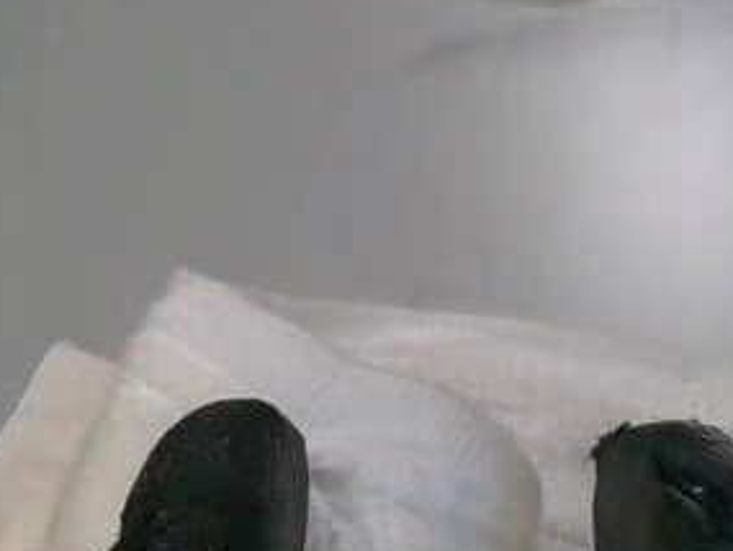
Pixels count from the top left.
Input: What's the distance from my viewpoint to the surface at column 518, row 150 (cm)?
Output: Approximately 29.2 cm.
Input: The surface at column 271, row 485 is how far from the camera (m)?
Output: Around 0.082 m.
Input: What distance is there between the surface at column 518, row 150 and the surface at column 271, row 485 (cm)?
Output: Roughly 22.2 cm in a straight line.
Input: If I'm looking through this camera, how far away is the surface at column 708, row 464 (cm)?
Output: 8.2 cm from the camera.
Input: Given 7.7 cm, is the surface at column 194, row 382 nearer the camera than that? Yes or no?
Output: No.
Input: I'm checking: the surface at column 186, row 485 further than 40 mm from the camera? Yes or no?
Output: Yes.
